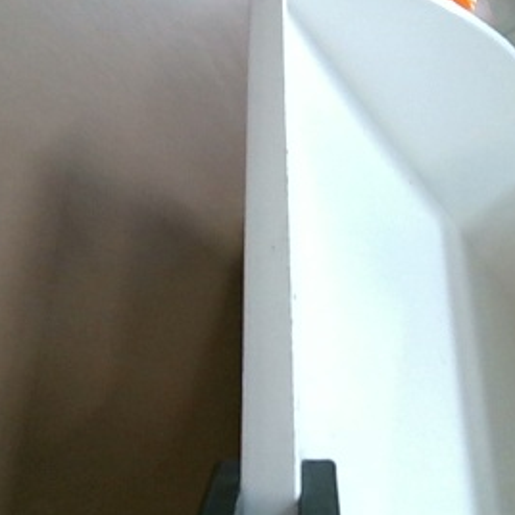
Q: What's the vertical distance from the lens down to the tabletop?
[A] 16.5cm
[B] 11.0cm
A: [A] 16.5cm
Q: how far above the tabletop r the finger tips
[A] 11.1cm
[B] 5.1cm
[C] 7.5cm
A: [C] 7.5cm
